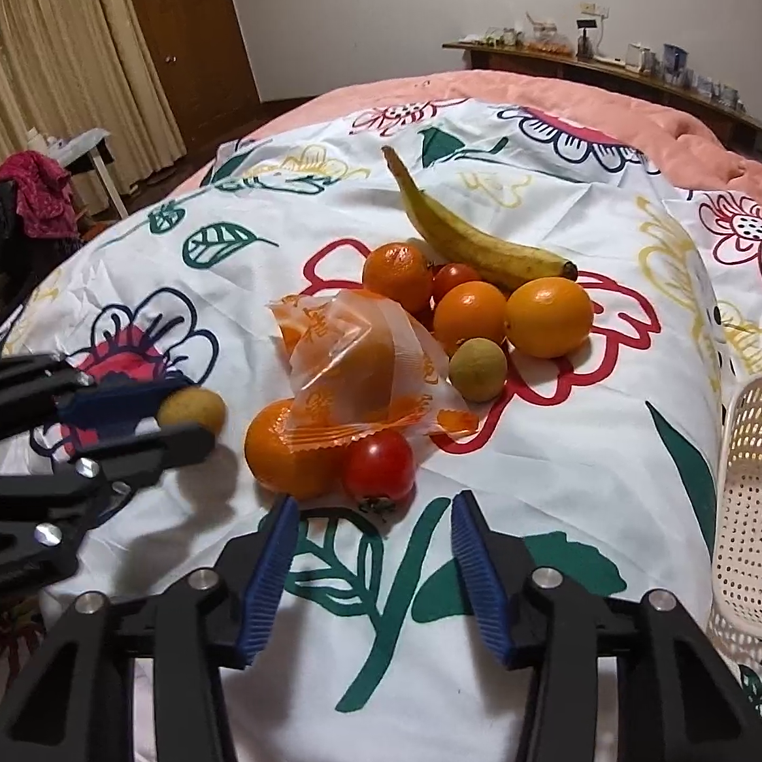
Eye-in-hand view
Counting pixel columns from the left edge, does the banana come before the middle column? Return JSON. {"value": "no"}
If a card slides sideways across the lens and the red tomato near (380, 461) is still visible after the orange near (550, 310) is hidden, which side did the card come from, right or left? Return JSON. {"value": "right"}
To slide the orange near (550, 310) toward the red tomato near (380, 461), which way do I push it, right or left, from the camera's view? Return JSON. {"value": "left"}
Cutting a taut straight cable from the camera to each object, which object, the red tomato near (380, 461) or the banana, gets the shorter cable? Return JSON. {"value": "the red tomato"}
If a photographer sorted just the banana and the red tomato near (380, 461) into near and far layers, would the banana go in the background or the foreground? Return JSON. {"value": "the background"}
For the quickest grab of the banana, should the gripper parked at the right or left edge of the picture be used? Return JSON. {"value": "right"}
